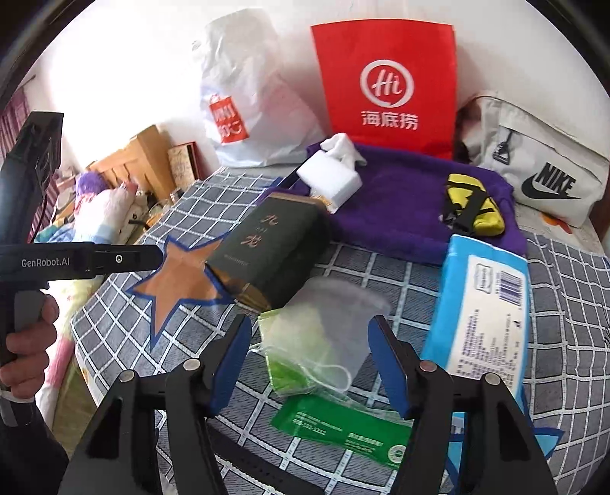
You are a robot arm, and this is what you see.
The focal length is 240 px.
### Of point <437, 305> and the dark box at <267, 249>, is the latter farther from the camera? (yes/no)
Yes.

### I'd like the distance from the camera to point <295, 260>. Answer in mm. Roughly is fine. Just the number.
223

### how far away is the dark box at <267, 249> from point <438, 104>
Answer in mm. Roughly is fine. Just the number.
335

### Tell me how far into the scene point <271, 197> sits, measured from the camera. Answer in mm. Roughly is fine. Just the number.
266

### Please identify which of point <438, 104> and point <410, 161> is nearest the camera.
point <438, 104>

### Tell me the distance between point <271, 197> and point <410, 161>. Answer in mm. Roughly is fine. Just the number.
250

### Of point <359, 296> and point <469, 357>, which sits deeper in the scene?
point <359, 296>

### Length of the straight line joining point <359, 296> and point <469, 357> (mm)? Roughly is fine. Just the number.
127

